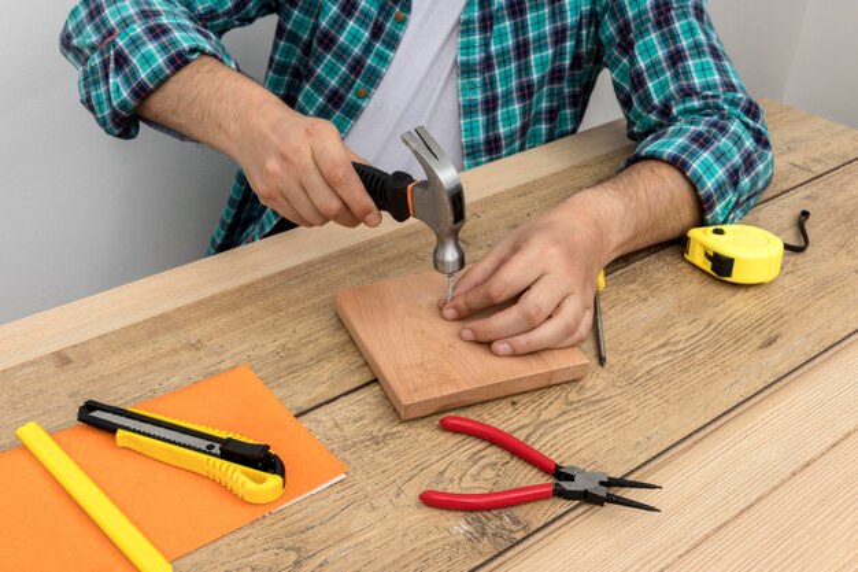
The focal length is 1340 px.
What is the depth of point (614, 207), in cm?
116.5
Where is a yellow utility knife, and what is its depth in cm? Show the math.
Location: (193, 450)
Opposite edges: (81, 406), (284, 483)
Apparent span = sqrt((284 - 81)**2 + (483 - 406)**2) = 217 px
True span ~ 14.8 cm
Depth = focal length * true span / apparent span = 1340 * 14.8 / 217 = 91.4 cm
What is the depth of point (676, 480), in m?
0.933
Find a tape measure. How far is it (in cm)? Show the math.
Location: (740, 251)
Opposite edges: (685, 253), (806, 248)
Apparent span = sqrt((806 - 685)**2 + (253 - 248)**2) = 121 px
True span ~ 10.2 cm
Depth = focal length * true span / apparent span = 1340 * 10.2 / 121 = 113.0 cm
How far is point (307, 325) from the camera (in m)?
1.074
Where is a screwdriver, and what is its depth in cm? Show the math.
Location: (599, 320)
Opposite edges: (599, 270), (602, 366)
Apparent span = sqrt((602 - 599)**2 + (366 - 270)**2) = 96 px
True span ~ 7.7 cm
Depth = focal length * true span / apparent span = 1340 * 7.7 / 96 = 107.5 cm
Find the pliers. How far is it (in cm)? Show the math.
Location: (535, 493)
Opposite edges: (422, 493), (658, 487)
Apparent span = sqrt((658 - 422)**2 + (493 - 487)**2) = 236 px
True span ~ 16.1 cm
Depth = focal length * true span / apparent span = 1340 * 16.1 / 236 = 91.4 cm
